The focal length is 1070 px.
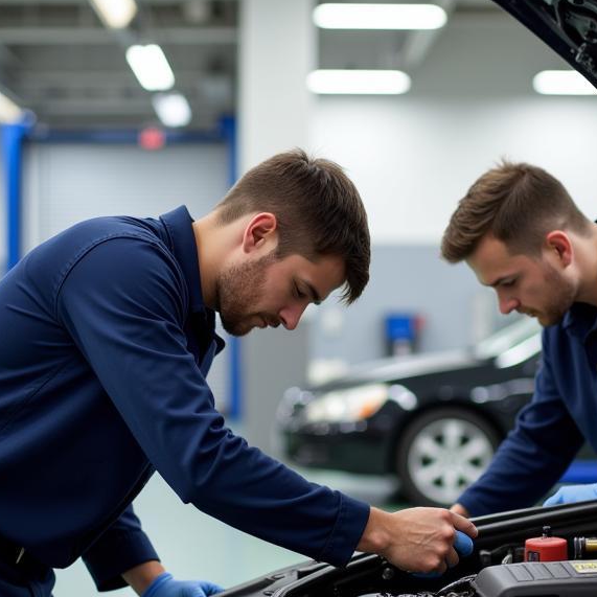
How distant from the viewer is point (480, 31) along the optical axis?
44.6 ft

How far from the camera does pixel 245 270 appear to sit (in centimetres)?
165

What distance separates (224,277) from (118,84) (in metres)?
14.1

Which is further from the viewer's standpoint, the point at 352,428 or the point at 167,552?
the point at 352,428

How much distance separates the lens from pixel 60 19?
13407 millimetres

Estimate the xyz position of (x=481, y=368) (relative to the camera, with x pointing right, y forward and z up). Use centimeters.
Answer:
(105, 608, -40)

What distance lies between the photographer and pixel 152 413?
140cm

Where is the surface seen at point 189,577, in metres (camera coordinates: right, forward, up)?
(-0.46, 4.49, -1.18)

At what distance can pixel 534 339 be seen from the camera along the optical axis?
242 inches

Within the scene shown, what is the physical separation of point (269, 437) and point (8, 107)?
23.6 feet

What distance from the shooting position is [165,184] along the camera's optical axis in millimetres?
15380

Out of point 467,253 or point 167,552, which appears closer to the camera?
point 467,253

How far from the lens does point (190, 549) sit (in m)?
5.18

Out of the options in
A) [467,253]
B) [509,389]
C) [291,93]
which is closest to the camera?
[467,253]

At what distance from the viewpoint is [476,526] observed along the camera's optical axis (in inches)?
67.6

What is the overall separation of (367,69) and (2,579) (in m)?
11.5

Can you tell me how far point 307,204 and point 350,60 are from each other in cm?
1276

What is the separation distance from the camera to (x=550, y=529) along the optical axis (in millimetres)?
1709

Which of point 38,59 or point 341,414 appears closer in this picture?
point 341,414

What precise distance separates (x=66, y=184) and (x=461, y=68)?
18.9 ft

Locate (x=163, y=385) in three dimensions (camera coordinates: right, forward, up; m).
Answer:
(-0.18, 1.41, -0.11)

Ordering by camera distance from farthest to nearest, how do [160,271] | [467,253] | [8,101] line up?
[8,101], [467,253], [160,271]

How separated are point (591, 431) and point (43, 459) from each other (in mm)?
1334
